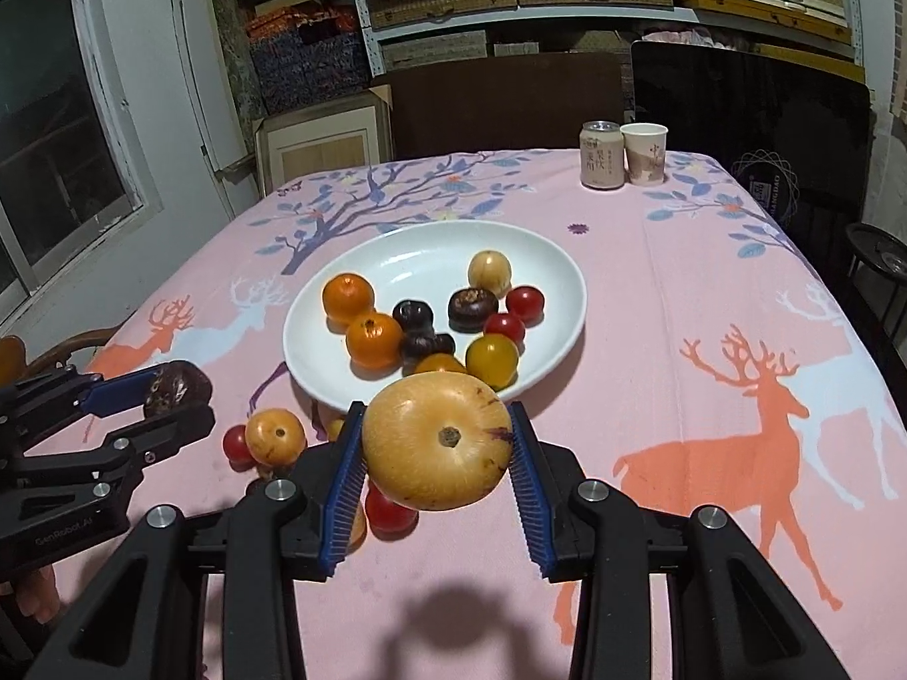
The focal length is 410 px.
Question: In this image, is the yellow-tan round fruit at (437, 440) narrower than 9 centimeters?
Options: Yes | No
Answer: Yes

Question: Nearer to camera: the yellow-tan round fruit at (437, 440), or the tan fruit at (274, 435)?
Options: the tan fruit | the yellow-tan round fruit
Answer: the yellow-tan round fruit

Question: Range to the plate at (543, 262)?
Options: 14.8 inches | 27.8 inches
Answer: 14.8 inches

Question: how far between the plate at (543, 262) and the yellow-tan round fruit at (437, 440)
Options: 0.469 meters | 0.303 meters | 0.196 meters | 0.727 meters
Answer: 0.303 meters

